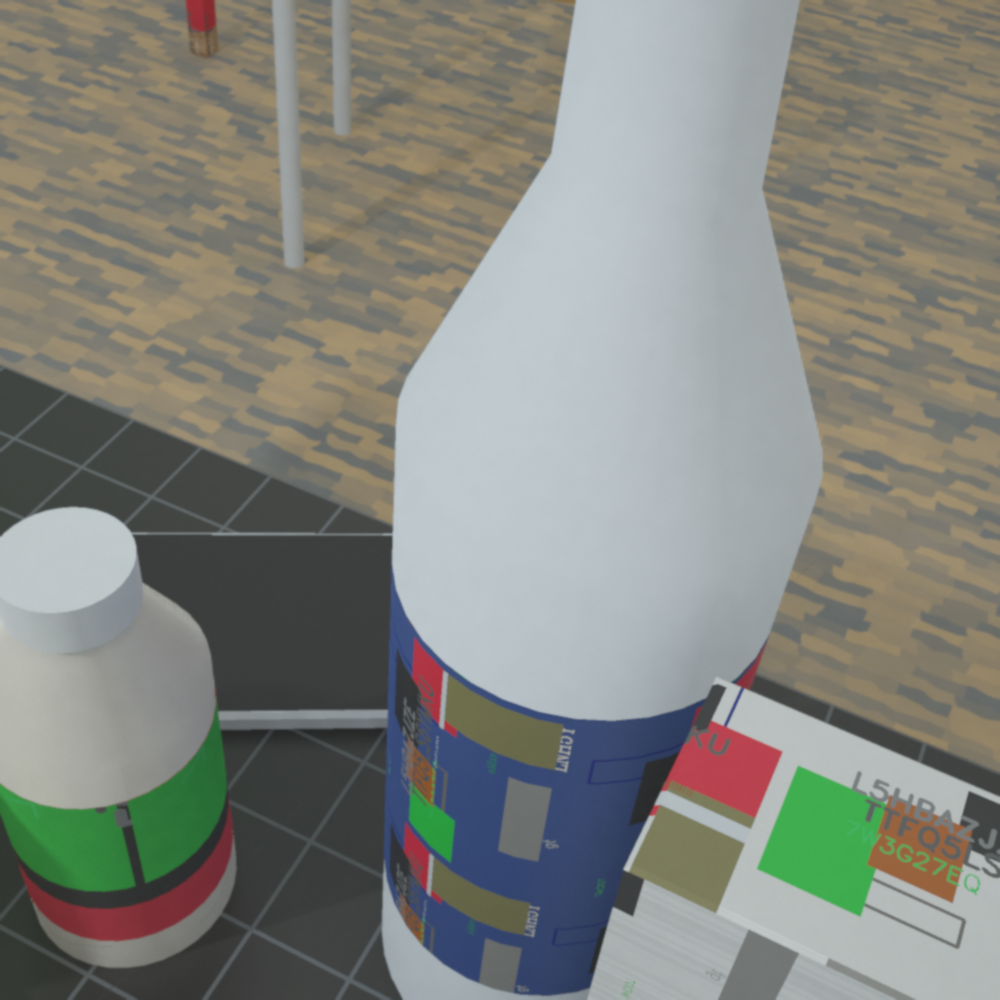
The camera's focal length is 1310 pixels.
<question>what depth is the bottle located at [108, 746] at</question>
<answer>28.4 centimetres</answer>
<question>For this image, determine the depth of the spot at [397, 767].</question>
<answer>28.4 centimetres</answer>
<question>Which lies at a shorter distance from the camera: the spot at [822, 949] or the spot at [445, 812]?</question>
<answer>The spot at [822, 949]</answer>
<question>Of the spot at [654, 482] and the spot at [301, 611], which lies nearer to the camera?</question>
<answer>The spot at [654, 482]</answer>
